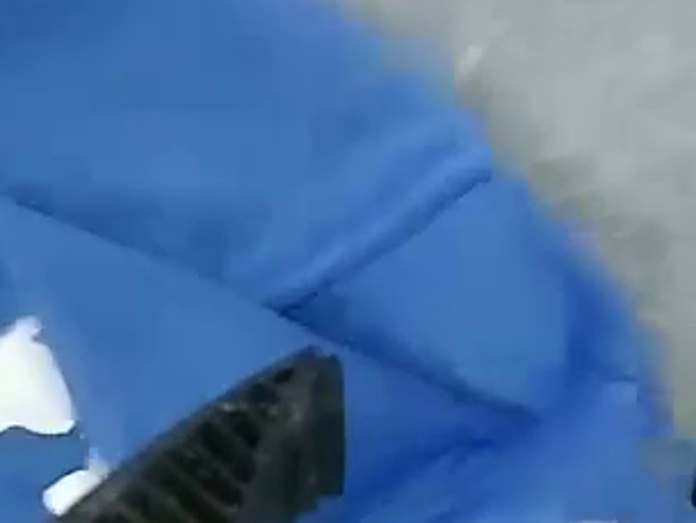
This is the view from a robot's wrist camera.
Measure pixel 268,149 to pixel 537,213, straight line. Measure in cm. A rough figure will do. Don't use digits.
Five centimetres
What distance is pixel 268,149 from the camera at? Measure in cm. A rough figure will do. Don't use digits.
Nineteen centimetres
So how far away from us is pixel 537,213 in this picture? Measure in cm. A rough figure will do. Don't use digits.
Nineteen centimetres
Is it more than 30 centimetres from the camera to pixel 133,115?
No
